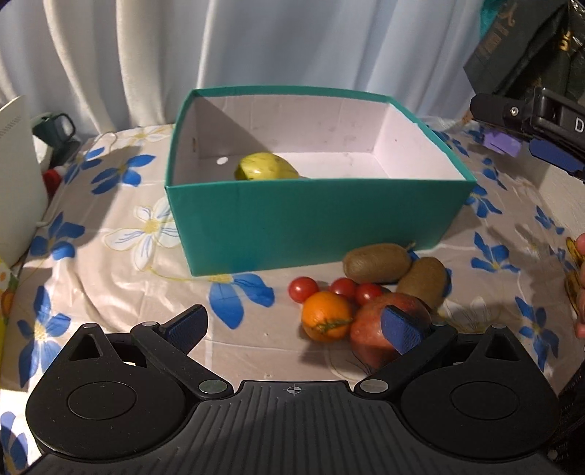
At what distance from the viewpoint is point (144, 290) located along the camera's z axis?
23.0 centimetres

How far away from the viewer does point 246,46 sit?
36.2cm

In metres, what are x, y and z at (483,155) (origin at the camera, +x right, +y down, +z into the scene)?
(0.460, -0.206, 0.517)

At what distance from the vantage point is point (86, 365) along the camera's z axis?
56 millimetres

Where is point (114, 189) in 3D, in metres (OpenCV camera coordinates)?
(-0.245, -0.071, 0.313)

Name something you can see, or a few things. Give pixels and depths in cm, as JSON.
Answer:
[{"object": "red apple", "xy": [372, 334], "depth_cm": 18.1}, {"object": "yellow-green fruit", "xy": [265, 166], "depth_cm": 27.8}, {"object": "teal box", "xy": [310, 223], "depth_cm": 22.0}]

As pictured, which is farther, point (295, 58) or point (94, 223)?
point (295, 58)

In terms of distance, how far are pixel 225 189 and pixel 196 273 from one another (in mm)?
104

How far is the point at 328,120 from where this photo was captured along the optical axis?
14.50 inches

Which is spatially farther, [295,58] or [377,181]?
[295,58]

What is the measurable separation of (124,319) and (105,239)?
108 mm

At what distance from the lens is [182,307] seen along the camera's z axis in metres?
0.226

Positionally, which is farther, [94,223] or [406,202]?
[94,223]

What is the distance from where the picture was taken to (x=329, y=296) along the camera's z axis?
0.212 m

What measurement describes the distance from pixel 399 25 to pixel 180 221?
1.746 feet

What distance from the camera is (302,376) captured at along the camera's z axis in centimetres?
20.1

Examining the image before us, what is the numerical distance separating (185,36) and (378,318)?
46.0 cm

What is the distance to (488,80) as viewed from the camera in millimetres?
328
